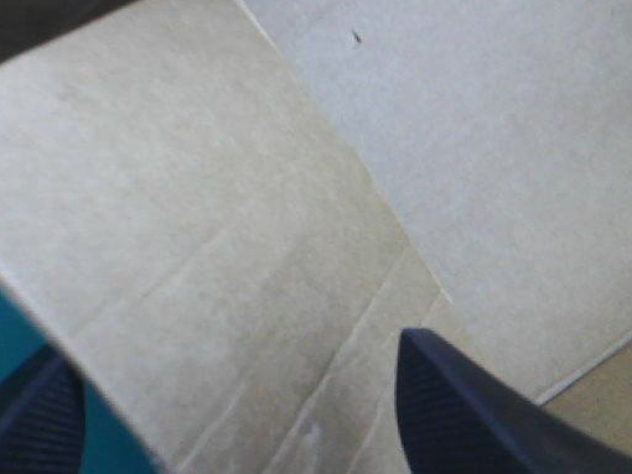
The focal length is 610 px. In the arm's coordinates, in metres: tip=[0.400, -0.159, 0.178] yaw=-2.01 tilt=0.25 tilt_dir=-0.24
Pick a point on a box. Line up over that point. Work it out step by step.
Box: pixel (188, 237)
Where the gripper would land: (240, 372)
Offset right in the picture ~ -0.011 m
Offset up in the picture ~ 0.027 m
Picture right, in the arm's axes = (cos(yaw), sin(yaw)) = (cos(-2.01), sin(-2.01)) = (-0.425, -0.905)
Picture up, in the arm's axes = (-sin(yaw), cos(yaw)) = (0.905, -0.425)
Move = offset right * picture right + offset up * picture up = -0.011 * (-0.425, -0.905) + 0.027 * (0.905, -0.425) = (0.029, -0.002) m
Target = tip + move = (0.400, -0.159) + (0.029, -0.002) = (0.429, -0.161) m
Length of the move = sqrt(0.029**2 + (-0.002)**2) = 0.029 m
Lined up to begin with (within 0.02 m)? 0.029 >= 0.02, so no
